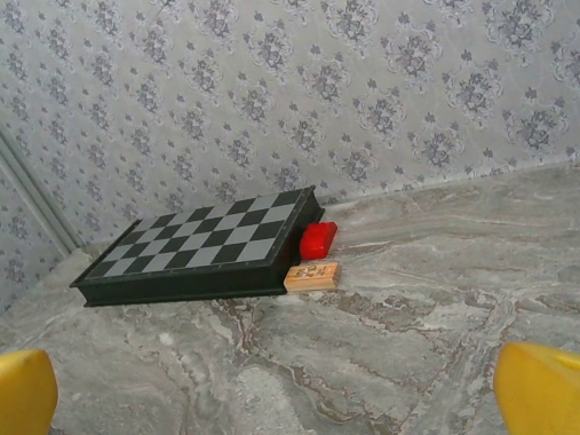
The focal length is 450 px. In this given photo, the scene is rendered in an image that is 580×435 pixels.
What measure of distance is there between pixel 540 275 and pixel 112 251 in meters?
0.600

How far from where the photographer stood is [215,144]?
2.336ft

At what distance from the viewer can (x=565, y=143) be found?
549 millimetres

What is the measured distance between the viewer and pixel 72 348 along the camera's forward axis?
58.7 centimetres

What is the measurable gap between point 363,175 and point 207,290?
27.7cm

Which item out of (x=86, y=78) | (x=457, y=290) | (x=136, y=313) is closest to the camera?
(x=457, y=290)

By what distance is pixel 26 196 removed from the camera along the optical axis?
896 millimetres

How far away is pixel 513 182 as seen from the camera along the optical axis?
53.4 cm

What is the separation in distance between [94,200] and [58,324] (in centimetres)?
29.7

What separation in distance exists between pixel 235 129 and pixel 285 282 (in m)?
0.284

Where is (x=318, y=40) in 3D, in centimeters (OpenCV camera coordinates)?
(3.7, -23.0, 57.4)

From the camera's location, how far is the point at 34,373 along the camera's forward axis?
3.41 inches

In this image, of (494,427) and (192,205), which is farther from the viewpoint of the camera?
(192,205)

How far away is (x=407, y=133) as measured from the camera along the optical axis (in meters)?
0.603

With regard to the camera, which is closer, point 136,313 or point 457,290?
point 457,290

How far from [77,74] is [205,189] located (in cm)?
28.9

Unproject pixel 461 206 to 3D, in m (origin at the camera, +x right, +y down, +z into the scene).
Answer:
(0.201, -0.013, 0.532)

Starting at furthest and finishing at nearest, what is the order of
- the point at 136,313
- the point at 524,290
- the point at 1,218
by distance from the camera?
1. the point at 1,218
2. the point at 136,313
3. the point at 524,290

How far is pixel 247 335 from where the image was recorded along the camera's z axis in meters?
0.478

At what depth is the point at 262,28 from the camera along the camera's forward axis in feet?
1.928

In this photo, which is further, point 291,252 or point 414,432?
point 291,252

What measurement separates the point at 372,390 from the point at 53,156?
2.512ft

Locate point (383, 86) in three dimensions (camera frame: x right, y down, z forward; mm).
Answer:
(122, -171, 580)
